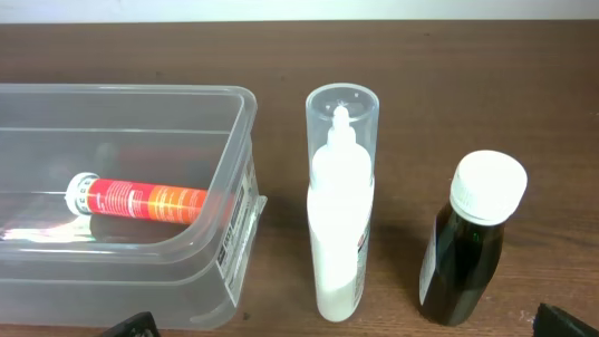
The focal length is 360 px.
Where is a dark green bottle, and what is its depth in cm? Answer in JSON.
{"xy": [489, 182], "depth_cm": 15.4}
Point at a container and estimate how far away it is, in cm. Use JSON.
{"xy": [75, 269], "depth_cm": 16.7}
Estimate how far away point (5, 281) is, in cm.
18.5
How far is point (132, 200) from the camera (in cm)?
26.3
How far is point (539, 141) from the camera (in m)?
0.349
